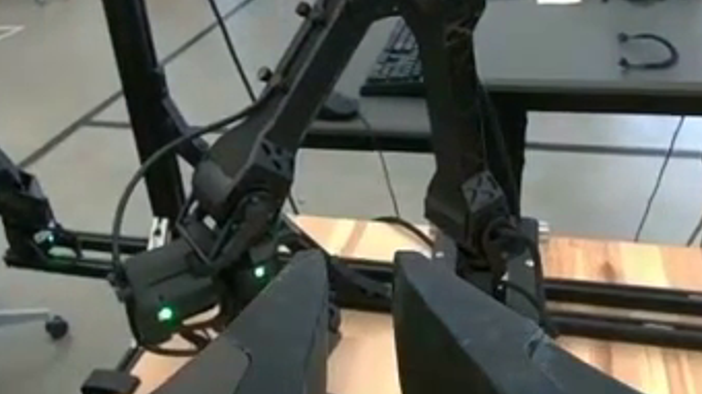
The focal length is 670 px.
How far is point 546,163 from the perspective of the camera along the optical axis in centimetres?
267.9

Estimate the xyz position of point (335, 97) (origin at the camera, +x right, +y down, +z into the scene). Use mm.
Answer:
(-28, -171, 1141)

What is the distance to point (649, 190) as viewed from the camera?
8.076 feet

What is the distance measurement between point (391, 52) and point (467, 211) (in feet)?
2.183

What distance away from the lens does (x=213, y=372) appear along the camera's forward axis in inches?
2.56

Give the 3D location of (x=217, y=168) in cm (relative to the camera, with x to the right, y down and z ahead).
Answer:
(-10.8, -2.4, 53.4)

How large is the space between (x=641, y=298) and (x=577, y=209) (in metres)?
1.680

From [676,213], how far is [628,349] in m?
1.788

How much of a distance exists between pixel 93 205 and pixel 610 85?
225.8cm

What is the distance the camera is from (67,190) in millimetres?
2812

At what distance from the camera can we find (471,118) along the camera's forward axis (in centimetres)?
62.3

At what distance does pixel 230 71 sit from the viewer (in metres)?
3.809

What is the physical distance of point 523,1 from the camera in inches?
51.31

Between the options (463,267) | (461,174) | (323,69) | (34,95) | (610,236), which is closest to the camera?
(323,69)

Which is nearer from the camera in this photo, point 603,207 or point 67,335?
point 67,335

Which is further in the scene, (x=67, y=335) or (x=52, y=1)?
(x=52, y=1)

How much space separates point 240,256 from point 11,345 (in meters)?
1.728

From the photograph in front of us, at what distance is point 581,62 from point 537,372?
1.026m

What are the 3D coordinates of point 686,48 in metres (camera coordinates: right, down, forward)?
(0.509, -0.228, 1.043)

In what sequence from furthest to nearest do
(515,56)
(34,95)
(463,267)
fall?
1. (34,95)
2. (515,56)
3. (463,267)

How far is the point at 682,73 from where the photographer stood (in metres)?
0.963

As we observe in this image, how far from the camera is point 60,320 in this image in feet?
6.510
